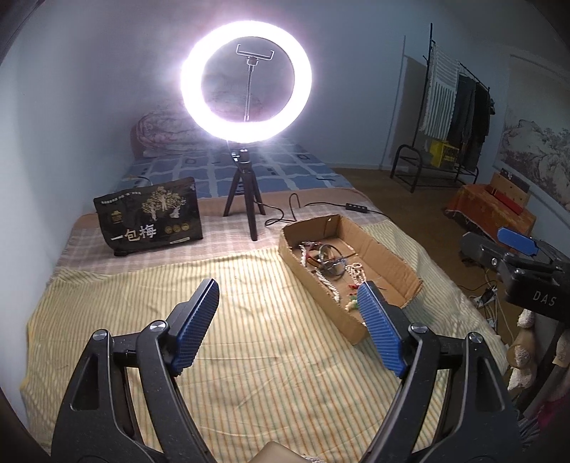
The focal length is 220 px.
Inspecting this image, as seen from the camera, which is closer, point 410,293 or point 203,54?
point 203,54

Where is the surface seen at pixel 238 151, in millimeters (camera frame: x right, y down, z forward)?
(-104, -158, 452)

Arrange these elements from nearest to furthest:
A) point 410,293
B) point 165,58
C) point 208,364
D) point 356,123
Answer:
point 208,364 → point 410,293 → point 165,58 → point 356,123

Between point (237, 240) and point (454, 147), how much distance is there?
245.4 centimetres

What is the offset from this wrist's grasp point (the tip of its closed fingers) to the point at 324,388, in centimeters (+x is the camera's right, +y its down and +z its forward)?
(5.4, 19.0, 10.6)

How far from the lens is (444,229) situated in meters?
1.276

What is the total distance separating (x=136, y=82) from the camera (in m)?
0.828

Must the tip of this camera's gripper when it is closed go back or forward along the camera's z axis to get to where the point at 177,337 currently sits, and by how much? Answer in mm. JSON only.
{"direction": "back", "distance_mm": 65}

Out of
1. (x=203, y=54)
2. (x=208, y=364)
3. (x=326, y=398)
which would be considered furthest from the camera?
(x=203, y=54)

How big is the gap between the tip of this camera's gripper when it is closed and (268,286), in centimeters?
27.2

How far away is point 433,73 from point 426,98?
279 mm

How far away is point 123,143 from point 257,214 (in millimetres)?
825

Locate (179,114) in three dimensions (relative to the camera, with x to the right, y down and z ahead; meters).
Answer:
(-0.551, -0.566, 0.935)

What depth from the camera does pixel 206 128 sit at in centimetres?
36.8

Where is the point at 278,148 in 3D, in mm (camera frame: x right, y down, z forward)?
(-46, -448, 1243)

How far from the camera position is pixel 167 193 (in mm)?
396

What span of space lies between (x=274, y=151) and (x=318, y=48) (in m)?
1.060

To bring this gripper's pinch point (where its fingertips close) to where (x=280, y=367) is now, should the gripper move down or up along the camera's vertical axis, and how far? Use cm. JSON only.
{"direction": "down", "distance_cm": 16.6}

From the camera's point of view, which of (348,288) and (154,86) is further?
(154,86)

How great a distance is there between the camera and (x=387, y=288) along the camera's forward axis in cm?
39.0

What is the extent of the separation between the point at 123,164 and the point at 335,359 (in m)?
1.121

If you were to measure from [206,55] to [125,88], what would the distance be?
862 mm

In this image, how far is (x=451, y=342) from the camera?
6.1 centimetres

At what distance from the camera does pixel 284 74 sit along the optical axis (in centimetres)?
36.6

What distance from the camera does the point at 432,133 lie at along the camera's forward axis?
1622 mm

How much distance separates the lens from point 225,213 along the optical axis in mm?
567
